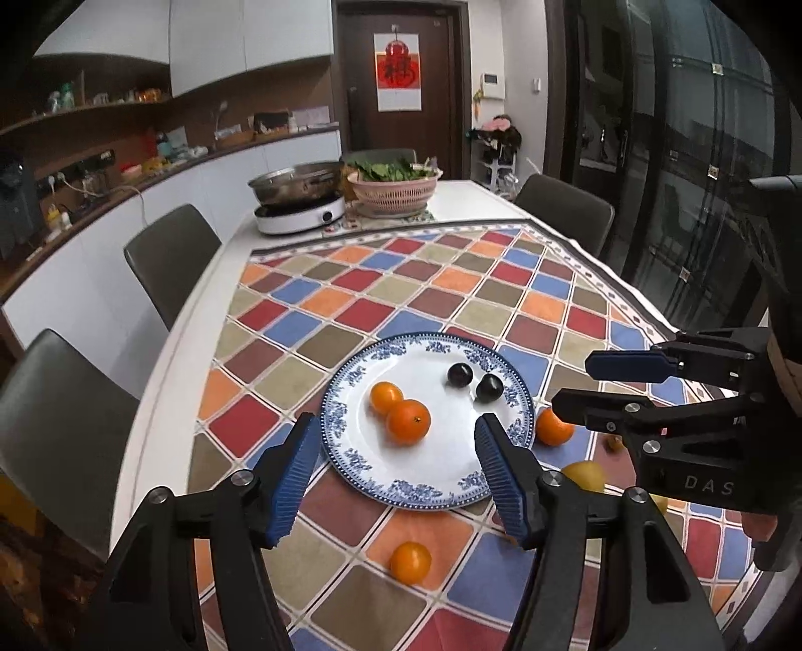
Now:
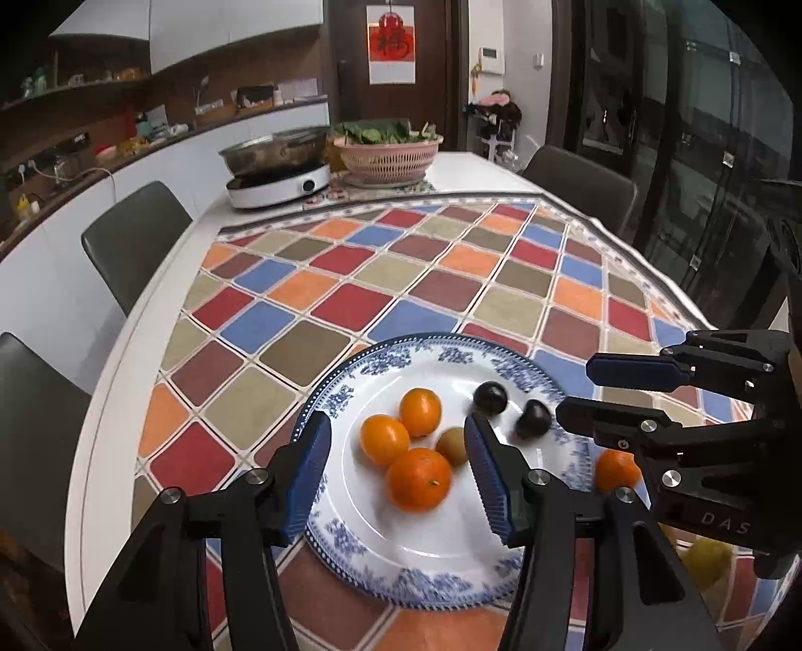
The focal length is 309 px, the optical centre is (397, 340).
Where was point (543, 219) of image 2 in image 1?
[525, 242]
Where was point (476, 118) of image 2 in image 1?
[479, 143]
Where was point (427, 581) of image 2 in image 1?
[411, 489]
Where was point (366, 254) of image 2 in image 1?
[376, 275]
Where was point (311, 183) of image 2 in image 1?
[329, 214]
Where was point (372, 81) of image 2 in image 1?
[380, 108]
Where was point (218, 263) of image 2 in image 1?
[254, 280]
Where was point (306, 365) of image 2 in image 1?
[331, 354]
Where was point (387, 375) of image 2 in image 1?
[389, 359]
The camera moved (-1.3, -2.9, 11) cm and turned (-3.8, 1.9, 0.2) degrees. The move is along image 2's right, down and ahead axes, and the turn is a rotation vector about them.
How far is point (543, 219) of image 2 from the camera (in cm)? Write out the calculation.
Match in image 1: (525, 242)
Lens distortion: too large to triangulate
Estimated depth ≈ 51.0 cm
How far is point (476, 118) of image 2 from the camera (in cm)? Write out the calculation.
Match in image 1: (479, 143)
Lens distortion: too large to triangulate
Estimated depth ≈ 165.5 cm
